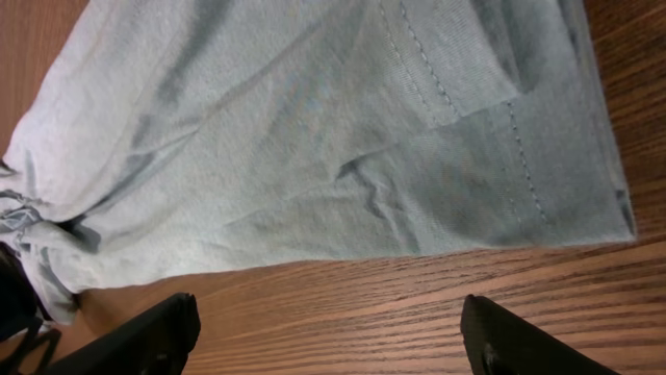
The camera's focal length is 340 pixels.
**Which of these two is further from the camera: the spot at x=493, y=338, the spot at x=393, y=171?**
the spot at x=393, y=171

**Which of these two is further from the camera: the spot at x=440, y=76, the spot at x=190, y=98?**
the spot at x=190, y=98

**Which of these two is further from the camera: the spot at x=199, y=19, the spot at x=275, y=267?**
the spot at x=275, y=267

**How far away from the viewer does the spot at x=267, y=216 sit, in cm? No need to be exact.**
17 cm

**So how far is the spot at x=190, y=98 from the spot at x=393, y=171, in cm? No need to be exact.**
11 cm

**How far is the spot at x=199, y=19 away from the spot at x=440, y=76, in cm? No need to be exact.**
11 cm

